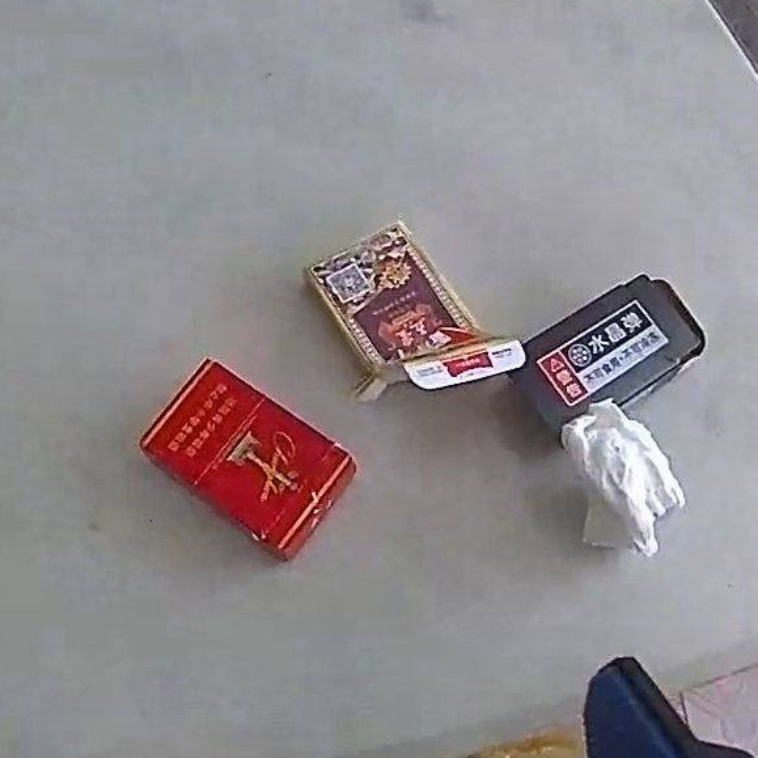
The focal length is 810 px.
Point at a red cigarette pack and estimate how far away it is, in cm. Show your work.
Pixel: (248, 460)
Endpoints: (170, 401), (325, 515)
Span in pixels = √((325 - 170)² + (515 - 401)²) = 192 px
True span ≈ 9.2 cm
Depth = focal length × true span / span in pixels = 810 × 9.2 / 192 = 38.8 cm
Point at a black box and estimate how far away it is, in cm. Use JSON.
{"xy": [614, 352], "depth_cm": 37.2}
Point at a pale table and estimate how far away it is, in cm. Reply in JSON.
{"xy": [32, 117], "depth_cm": 47.5}
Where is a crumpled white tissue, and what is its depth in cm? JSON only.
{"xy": [621, 473], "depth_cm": 33.1}
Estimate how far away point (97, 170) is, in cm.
45.6
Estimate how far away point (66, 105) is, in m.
0.475
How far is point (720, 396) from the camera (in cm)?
39.0
